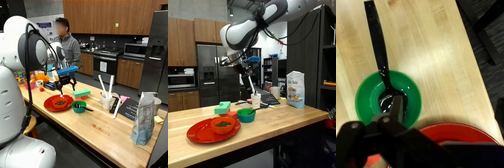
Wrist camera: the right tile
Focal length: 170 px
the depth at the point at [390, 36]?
I'd estimate 0.354 m.

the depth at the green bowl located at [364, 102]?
I'd estimate 0.325 m.

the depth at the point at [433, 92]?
I'd estimate 0.355 m.

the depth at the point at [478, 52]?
I'd estimate 1.343 m.

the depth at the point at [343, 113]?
I'd estimate 0.363 m.

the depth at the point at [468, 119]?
I'd estimate 0.353 m.

